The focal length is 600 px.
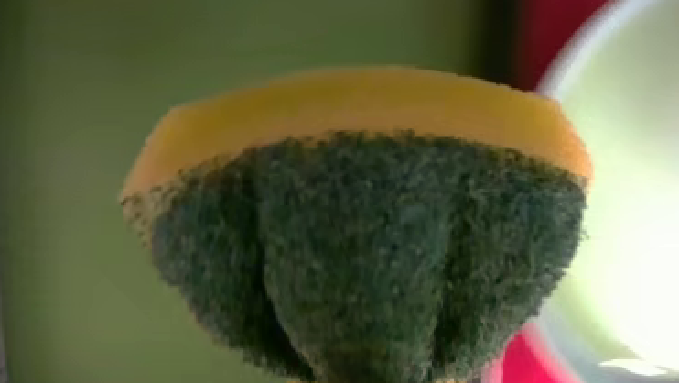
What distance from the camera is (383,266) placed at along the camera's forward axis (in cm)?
6.9

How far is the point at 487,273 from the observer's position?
0.071 m

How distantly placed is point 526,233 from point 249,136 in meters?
0.034

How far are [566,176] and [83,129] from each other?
189mm

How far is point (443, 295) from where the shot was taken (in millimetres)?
73

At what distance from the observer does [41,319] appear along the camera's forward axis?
0.757ft

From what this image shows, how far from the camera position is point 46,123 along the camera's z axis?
0.706ft

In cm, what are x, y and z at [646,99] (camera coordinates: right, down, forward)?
(11.3, -3.4, 20.9)

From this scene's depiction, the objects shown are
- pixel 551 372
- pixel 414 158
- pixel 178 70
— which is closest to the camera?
pixel 414 158

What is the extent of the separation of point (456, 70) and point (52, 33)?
139mm

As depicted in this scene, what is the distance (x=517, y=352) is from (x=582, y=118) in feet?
0.312

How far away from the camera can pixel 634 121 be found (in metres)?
0.210

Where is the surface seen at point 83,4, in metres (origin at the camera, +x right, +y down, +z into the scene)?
(-0.086, -0.063, 0.206)

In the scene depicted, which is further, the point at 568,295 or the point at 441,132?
the point at 568,295

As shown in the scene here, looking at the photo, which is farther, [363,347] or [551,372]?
[551,372]

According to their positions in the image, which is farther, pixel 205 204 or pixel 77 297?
pixel 77 297

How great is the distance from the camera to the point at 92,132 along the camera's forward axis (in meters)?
0.215

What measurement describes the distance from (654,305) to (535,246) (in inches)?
7.49

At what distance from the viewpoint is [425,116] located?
6.5 cm

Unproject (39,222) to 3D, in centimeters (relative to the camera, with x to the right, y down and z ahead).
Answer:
(-10.7, 1.1, 22.3)

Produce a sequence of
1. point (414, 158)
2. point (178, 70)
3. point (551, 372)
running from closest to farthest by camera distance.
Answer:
point (414, 158) → point (178, 70) → point (551, 372)

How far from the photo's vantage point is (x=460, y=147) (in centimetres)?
6.4

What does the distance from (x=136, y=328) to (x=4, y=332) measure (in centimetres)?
4.8
